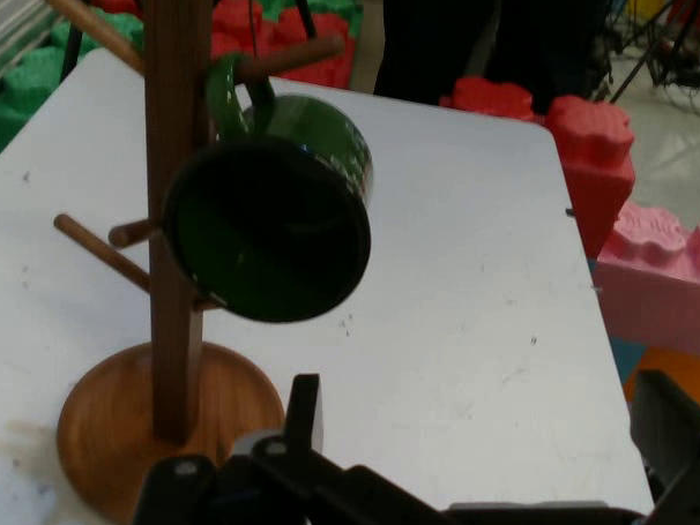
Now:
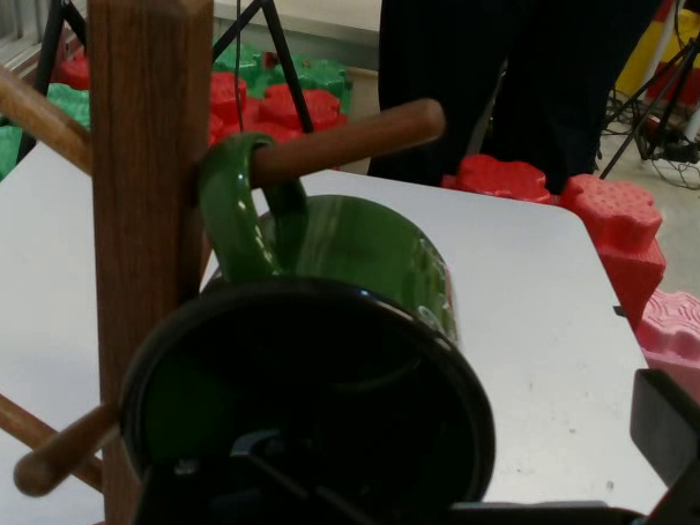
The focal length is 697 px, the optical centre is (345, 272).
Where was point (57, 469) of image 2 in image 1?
[131, 235]
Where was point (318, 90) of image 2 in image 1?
[328, 13]
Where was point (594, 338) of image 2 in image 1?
[543, 233]
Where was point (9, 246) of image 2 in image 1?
[60, 147]
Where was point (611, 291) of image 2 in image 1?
[567, 196]
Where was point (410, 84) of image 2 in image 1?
[411, 9]
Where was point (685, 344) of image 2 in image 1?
[653, 253]
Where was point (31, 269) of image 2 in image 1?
[79, 166]
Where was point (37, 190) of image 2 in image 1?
[79, 102]
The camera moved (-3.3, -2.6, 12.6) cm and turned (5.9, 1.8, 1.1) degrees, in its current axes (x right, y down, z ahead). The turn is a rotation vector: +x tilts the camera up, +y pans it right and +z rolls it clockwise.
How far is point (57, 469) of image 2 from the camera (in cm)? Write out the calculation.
Same point in image 1: (131, 235)
Lens distortion: small
Corrected for the turn = (131, 235) rotated by (-5.9, -1.8, -1.1) degrees = (107, 311)
Shift in y = 311 - 469 = -158 px
Pixels from centre = 311 - 272 = 39 px
Depth = (focal length * move down - pixels from centre * move ahead) / shift = (697 * (-2.6) - 39 * 12.6) / (-158) = (-1812.2 - 491.4) / (-158) = -2303.6 / (-158) = 14.6 cm
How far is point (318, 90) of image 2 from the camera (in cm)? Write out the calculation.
Same point in image 1: (328, 13)
Lens distortion: small
Corrected for the turn = (328, 13) rotated by (-5.9, -1.8, -1.1) degrees = (303, 92)
Shift in x = 303 - 318 = -15 px
Pixels from centre = 303 - 345 = -42 px
Depth = (focal length * move right - pixels from centre * move ahead) / shift = (697 * (-3.3) - (-42) * 12.6) / (-15) = (-2300.1 - (-529.2)) / (-15) = -1770.9 / (-15) = 118.1 cm
